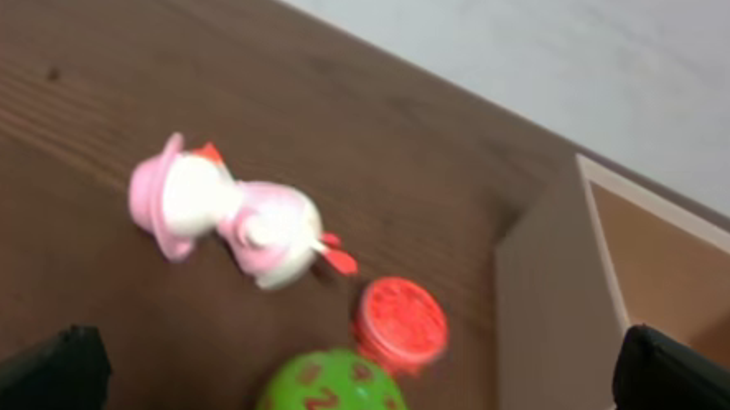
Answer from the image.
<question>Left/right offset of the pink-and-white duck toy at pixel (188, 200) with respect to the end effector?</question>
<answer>83 millimetres left, roughly.</answer>
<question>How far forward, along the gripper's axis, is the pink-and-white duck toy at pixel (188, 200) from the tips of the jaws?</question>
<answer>168 millimetres.</answer>
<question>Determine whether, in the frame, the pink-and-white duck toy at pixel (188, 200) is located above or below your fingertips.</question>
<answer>The pink-and-white duck toy at pixel (188, 200) appears above the fingertips in the frame.</answer>
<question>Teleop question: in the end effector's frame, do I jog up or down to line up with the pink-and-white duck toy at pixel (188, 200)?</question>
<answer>Shift down.</answer>
